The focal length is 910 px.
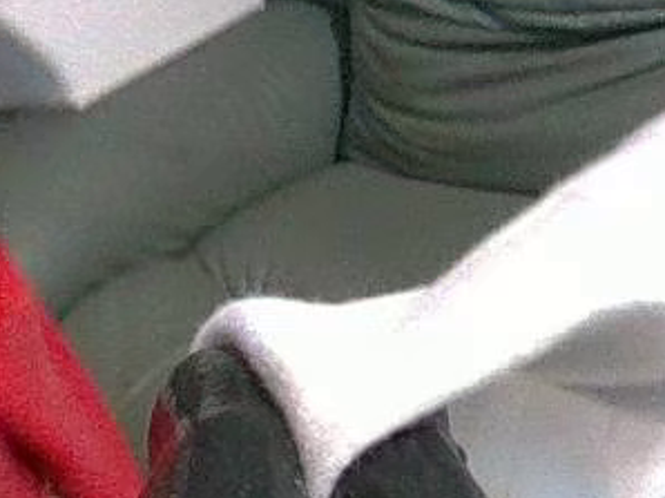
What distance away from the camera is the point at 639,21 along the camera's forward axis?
822 mm

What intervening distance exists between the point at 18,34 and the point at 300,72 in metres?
0.297

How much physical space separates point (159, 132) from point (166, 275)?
0.154m

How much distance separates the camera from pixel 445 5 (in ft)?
2.960

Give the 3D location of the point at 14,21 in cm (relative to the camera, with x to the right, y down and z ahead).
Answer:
(-30.3, -21.7, 85.9)

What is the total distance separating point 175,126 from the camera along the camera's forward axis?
2.992ft

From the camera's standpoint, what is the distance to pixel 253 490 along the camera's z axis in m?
0.065

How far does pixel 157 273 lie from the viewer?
84.4 centimetres

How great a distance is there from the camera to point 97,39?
92.0 cm

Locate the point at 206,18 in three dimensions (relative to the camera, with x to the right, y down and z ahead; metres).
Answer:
(-0.139, -0.250, 1.011)

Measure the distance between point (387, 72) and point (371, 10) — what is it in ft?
0.220

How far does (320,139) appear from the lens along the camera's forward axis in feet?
3.293

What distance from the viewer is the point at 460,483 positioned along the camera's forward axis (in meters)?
0.069

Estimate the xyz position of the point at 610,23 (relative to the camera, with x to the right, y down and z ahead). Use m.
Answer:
(0.237, -0.192, 0.832)

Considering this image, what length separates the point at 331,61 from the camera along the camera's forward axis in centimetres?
101.9

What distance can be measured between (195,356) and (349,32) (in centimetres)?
97.9

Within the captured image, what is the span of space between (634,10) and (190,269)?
17.68 inches
